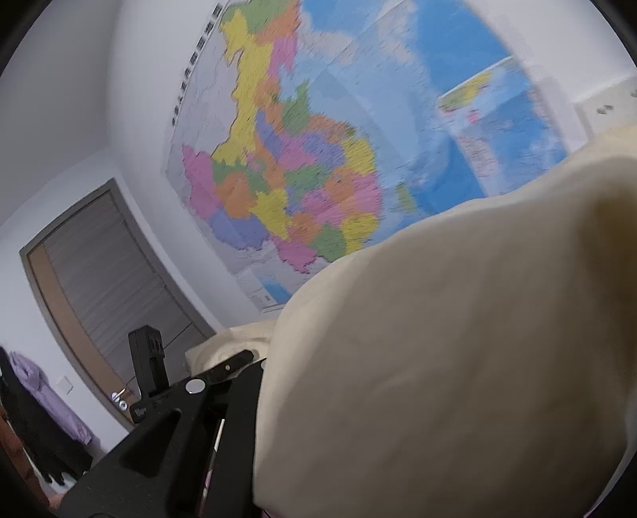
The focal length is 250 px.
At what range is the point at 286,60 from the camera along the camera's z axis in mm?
284

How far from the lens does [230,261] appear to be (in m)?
0.784

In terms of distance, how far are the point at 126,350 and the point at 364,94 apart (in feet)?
5.488

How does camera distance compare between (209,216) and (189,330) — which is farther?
(189,330)

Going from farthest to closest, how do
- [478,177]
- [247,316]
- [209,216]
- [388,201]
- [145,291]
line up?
[145,291]
[247,316]
[209,216]
[388,201]
[478,177]

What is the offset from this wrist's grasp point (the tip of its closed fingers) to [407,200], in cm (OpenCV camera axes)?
(12.7, -12.2, 20.5)

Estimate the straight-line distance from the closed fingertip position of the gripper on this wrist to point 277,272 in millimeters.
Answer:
537

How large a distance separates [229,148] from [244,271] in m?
0.412

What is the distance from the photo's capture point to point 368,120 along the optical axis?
0.957ft

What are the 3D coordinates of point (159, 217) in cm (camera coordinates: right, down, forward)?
(-81.2, -21.1, 103.1)

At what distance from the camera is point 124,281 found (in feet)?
3.831

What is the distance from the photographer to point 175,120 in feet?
1.706

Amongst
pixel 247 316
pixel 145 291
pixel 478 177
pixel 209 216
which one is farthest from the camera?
pixel 145 291

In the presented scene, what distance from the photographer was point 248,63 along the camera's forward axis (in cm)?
31.4

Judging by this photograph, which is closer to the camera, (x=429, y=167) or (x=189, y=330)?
(x=429, y=167)

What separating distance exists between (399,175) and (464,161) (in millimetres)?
96

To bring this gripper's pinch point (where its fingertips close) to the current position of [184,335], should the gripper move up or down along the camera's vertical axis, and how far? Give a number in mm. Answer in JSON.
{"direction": "down", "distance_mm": 453}

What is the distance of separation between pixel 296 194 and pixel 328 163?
0.102 metres

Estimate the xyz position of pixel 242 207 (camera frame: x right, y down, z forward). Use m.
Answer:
(-0.187, -0.127, 0.565)

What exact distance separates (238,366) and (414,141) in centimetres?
36.0

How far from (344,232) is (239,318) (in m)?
0.841

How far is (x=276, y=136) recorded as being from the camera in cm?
38.8

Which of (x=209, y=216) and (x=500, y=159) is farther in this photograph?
(x=209, y=216)

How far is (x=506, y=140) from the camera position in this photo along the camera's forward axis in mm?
204

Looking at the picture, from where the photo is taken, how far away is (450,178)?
0.911 feet

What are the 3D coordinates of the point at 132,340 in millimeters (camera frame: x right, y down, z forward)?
(-200, 87, 195)

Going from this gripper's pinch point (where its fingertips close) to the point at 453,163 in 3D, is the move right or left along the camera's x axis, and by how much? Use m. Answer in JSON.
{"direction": "right", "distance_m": 0.171}
